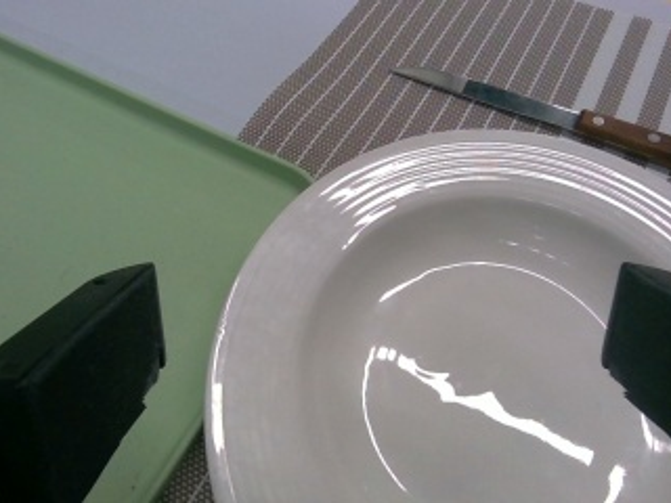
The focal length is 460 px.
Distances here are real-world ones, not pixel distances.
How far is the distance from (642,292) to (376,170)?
12.8cm

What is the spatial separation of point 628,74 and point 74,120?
1.052 ft

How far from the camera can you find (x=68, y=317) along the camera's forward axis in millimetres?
69

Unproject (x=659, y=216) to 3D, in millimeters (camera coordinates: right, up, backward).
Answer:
(132, 14, -183)

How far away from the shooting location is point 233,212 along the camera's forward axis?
22.7 cm

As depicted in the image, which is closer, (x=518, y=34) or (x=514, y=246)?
(x=514, y=246)

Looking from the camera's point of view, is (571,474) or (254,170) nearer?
(571,474)

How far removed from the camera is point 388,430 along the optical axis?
0.562 feet

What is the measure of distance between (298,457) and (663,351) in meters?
0.114

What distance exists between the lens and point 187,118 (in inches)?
9.67

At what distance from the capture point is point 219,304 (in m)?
0.205

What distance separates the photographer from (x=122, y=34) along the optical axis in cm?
29.5

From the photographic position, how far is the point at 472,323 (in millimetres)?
190

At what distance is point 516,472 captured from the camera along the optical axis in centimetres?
16.5

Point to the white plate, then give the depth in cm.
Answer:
(493,336), 18.7 cm

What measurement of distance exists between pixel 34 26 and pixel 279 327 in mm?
286

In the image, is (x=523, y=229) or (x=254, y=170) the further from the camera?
(x=254, y=170)

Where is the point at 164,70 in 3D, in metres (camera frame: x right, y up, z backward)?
(-0.105, 0.111, -0.278)
